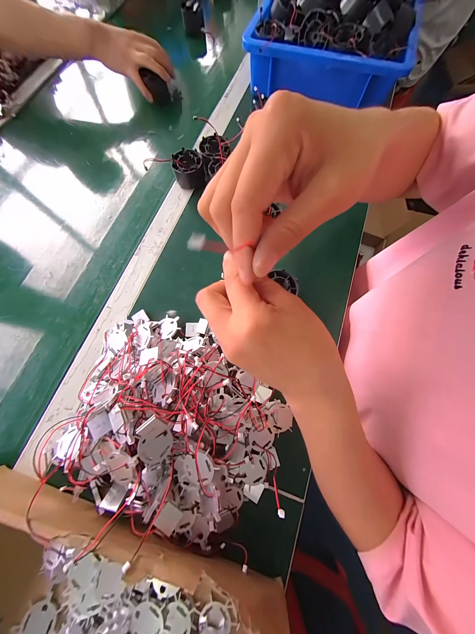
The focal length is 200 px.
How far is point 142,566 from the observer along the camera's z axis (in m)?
0.16

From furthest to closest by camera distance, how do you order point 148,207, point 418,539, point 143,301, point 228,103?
point 228,103 → point 148,207 → point 143,301 → point 418,539

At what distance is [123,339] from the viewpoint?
25.6cm

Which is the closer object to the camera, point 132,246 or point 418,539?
point 418,539

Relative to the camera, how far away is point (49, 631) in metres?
0.20

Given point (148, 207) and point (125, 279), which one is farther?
point (148, 207)

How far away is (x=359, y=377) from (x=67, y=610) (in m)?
0.38

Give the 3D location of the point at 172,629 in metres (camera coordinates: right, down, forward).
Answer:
(-0.063, 0.299, 0.194)

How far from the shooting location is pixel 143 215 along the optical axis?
353 millimetres

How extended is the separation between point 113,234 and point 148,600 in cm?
45.9

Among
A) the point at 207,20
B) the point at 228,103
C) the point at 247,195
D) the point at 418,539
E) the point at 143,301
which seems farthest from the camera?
the point at 207,20

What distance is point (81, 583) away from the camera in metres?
0.20

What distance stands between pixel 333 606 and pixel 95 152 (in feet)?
5.16

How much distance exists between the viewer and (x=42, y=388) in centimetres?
27.8

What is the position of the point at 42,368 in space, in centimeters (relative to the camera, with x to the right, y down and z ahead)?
(-27.3, 7.3, 28.4)

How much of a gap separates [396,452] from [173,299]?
1.020 ft

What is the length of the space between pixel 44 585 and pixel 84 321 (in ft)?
0.96

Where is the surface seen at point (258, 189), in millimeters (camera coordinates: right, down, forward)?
(10, -61, 98)

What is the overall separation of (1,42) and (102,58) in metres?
0.17

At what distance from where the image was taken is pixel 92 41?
36.1 centimetres

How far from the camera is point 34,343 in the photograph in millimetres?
292

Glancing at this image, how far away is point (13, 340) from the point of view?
295mm

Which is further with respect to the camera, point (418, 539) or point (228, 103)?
point (228, 103)
